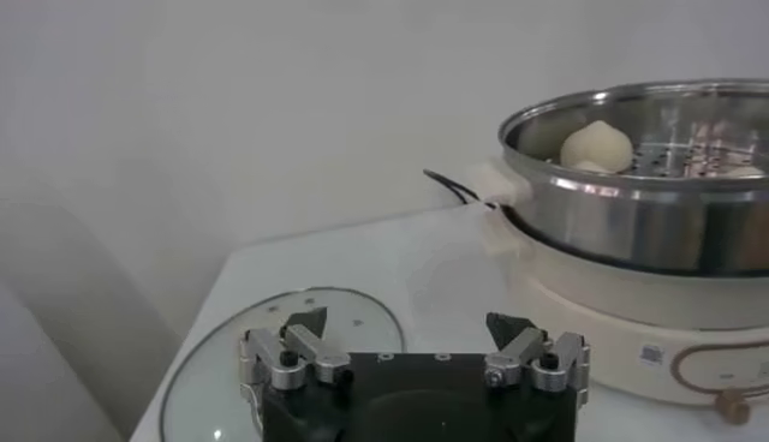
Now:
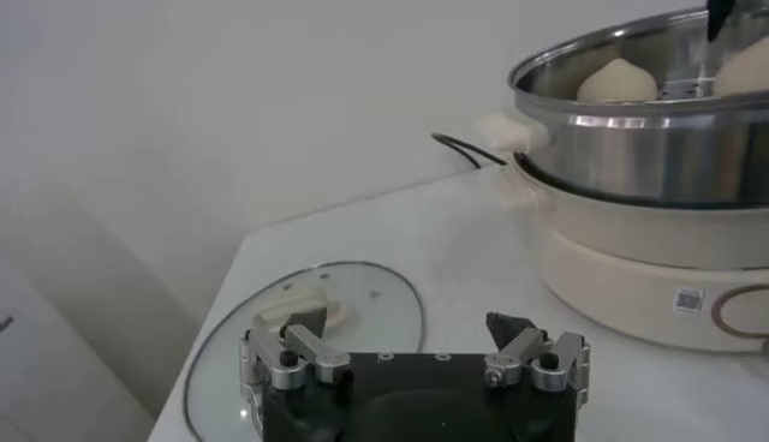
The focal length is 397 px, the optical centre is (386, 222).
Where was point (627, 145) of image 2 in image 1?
[601, 210]
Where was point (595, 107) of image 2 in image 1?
[574, 173]
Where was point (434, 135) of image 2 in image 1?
[425, 171]
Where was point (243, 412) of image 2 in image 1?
[218, 432]
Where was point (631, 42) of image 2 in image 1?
[611, 105]
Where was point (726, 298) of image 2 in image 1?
[684, 355]
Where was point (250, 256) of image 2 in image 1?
[236, 274]
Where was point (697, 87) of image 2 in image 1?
[668, 151]
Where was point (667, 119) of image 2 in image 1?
[637, 192]
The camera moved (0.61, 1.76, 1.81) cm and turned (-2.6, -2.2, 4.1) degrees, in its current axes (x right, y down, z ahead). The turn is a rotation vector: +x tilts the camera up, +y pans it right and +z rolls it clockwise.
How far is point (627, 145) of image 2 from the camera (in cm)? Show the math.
Same point in image 1: (601, 210)
Lens distortion: small
Without the rotation = (601, 210) rotated by (2.6, 2.2, -4.1) degrees = (620, 175)
Shift in y = 175 - 145 = 30 px
Pixels from centre = 175 - 222 = -47 px
Depth = (focal length * move down - pixels from centre * move ahead) / shift = (397 * 1.76 - (-47) * 1.81) / 30 = (698.72 - (-85.07)) / 30 = 783.79 / 30 = 26.1 cm
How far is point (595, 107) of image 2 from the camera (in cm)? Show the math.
Same point in image 1: (574, 173)
Lens distortion: small
Without the rotation = (574, 173) rotated by (2.6, 2.2, -4.1) degrees = (590, 139)
Shift in y = 139 - 107 = 32 px
Pixels from centre = 139 - 222 = -83 px
Depth = (focal length * move down - pixels from centre * move ahead) / shift = (397 * 1.76 - (-83) * 1.81) / 32 = (698.72 - (-150.23)) / 32 = 848.95 / 32 = 26.5 cm
